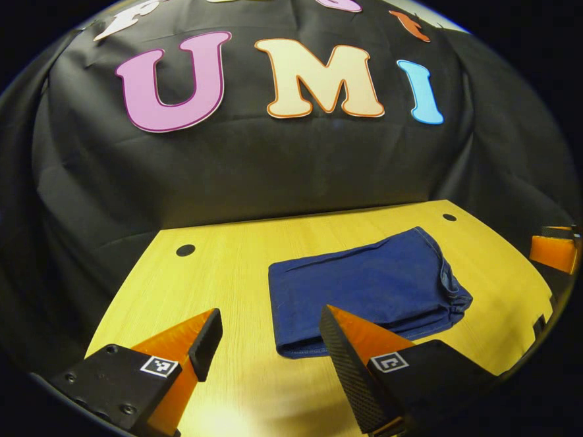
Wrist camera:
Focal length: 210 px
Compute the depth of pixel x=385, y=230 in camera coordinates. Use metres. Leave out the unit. 0.562
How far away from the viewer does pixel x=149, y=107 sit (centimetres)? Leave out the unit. 34.7
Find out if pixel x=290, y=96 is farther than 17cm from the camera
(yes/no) Yes.
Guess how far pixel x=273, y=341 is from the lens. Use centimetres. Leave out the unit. 28.2
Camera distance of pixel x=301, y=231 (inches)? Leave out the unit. 22.6
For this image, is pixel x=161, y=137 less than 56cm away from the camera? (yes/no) Yes.
